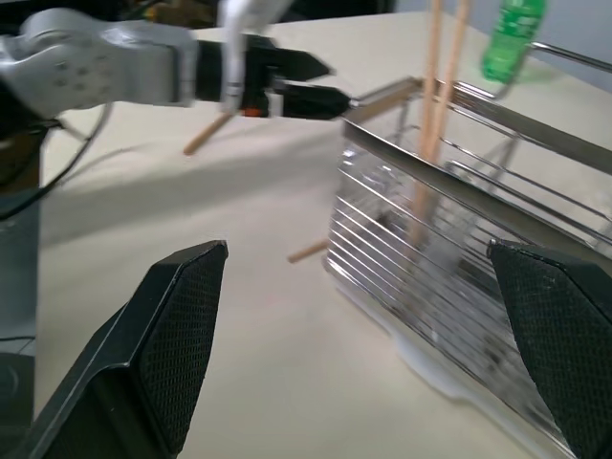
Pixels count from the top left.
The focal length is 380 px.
<question>What is the distance between the camera and the point at (281, 264)? No need to be exact.</question>
<answer>about 12 in</answer>
<question>How far does the camera sit from the point at (113, 359)? No need to be exact.</question>
<answer>about 2 in</answer>
<question>At what distance from the camera does the point at (162, 99) appear? No need to be exact.</question>
<answer>about 12 in</answer>
<question>camera to the point at (490, 395) distance pls
No need to be exact.</question>
<answer>about 9 in</answer>
<question>Which object, the point at (515, 260) or the point at (359, 244), has more distance to the camera?</question>
<answer>the point at (359, 244)</answer>
<question>Next, the distance between the point at (281, 264) and the point at (359, 244). No need to be exact.</question>
<answer>about 3 in</answer>
<question>For this image, determine the depth of the point at (557, 142). No need to be exact.</question>
<answer>about 8 in</answer>
<question>Let me check the distance from the point at (162, 99) to the point at (515, 260). No need to be exact.</question>
<answer>about 11 in</answer>
